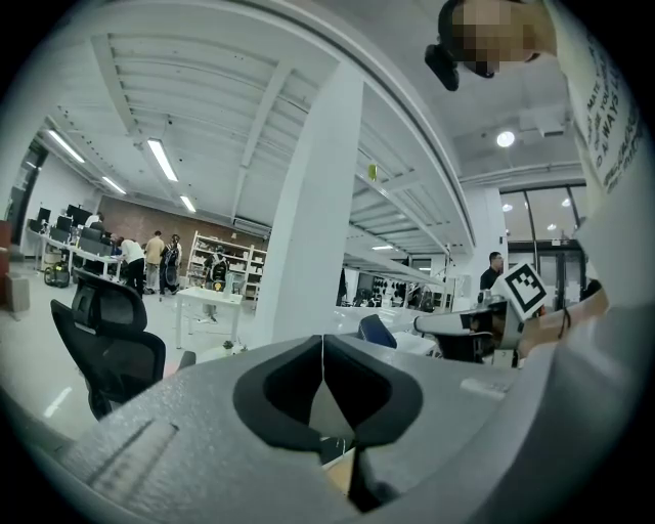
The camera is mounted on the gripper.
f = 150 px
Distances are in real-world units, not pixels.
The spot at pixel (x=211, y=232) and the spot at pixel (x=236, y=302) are 356.2cm apart.
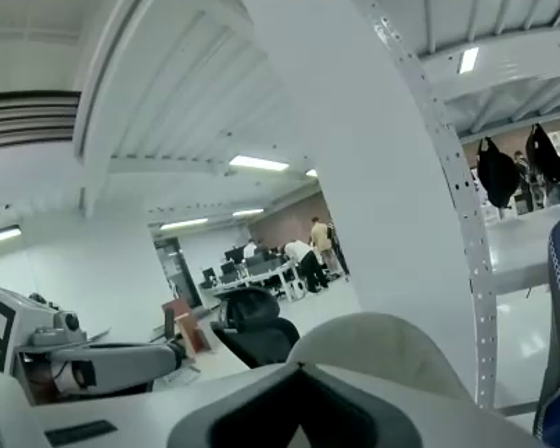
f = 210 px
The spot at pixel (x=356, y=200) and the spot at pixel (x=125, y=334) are 354.5cm apart.
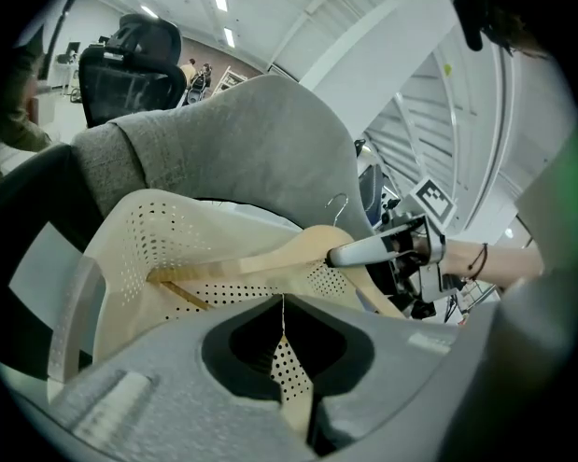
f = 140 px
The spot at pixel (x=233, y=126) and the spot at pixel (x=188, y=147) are 7.6cm apart.
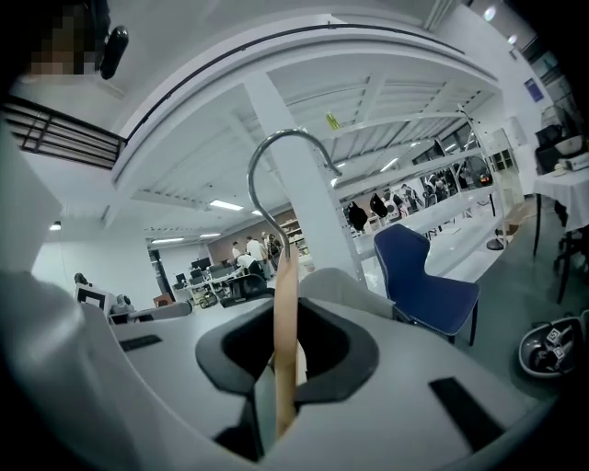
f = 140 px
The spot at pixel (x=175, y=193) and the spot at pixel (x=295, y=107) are 265.7cm apart.
